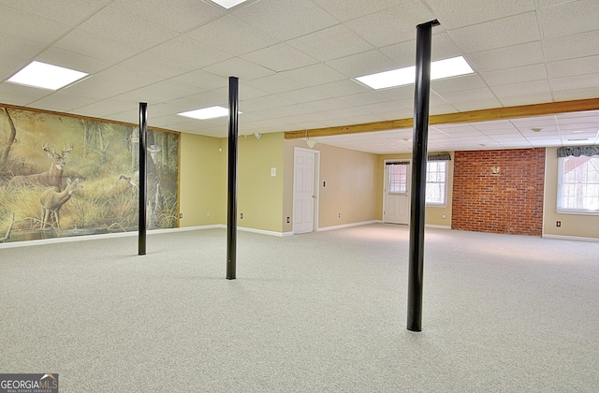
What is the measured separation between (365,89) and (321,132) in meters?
2.92

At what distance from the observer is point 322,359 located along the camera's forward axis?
86.3 inches

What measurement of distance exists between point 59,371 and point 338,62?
10.4 ft

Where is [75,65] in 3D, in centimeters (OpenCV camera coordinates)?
(-232, -135, 352)

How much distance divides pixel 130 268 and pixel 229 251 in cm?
147

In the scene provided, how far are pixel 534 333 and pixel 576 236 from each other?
7.22 m

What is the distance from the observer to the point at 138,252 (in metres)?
5.41

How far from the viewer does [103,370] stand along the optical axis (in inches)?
79.7

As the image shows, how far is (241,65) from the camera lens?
11.1 feet

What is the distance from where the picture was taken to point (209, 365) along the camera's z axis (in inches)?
82.7

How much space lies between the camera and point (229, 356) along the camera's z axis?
221 cm

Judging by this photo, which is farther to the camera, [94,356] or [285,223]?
[285,223]

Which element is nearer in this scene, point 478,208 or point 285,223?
point 285,223

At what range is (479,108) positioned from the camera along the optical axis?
4918mm

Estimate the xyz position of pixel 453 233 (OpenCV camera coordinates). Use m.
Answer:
(4.00, 0.96, 8.84)

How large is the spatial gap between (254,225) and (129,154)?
3077mm

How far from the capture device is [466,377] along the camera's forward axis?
6.65 ft

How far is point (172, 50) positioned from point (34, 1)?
1010mm

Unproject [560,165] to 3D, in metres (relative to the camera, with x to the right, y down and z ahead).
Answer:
(6.40, -0.77, 8.34)

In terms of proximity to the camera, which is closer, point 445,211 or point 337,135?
point 337,135

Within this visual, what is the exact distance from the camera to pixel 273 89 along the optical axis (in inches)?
165

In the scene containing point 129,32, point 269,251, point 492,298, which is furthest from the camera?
point 269,251

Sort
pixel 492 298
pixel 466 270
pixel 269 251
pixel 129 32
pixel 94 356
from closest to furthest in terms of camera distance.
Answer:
pixel 94 356 → pixel 129 32 → pixel 492 298 → pixel 466 270 → pixel 269 251
